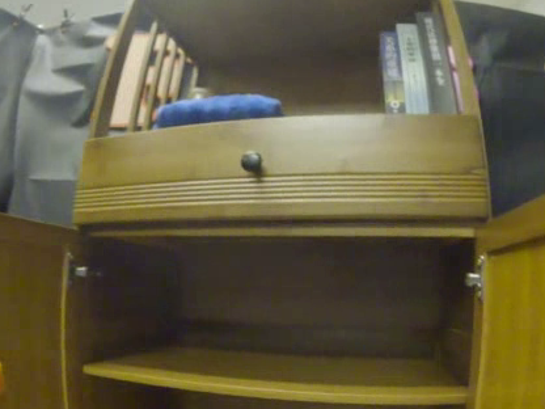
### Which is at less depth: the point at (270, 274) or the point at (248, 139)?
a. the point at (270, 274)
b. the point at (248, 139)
b.

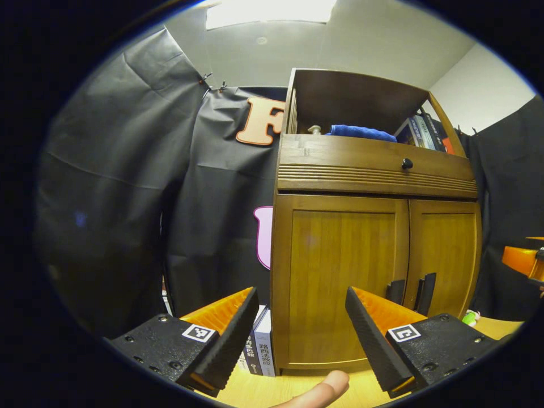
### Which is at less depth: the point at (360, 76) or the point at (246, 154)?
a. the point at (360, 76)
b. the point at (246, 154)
a.

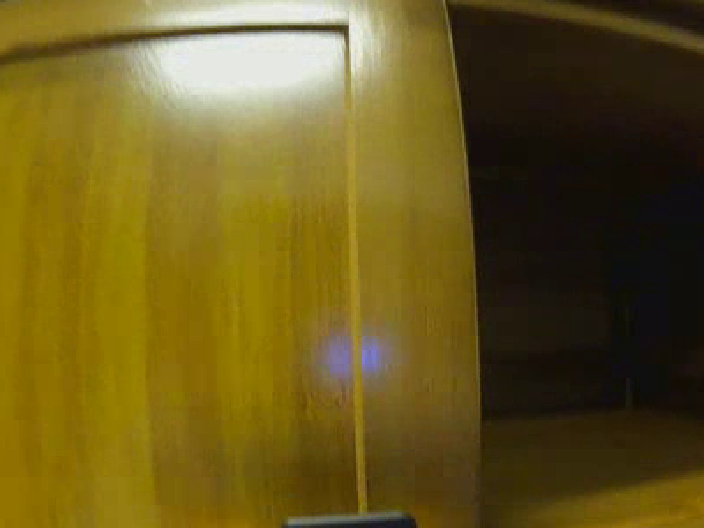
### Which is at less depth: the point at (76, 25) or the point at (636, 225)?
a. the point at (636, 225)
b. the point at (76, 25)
b.

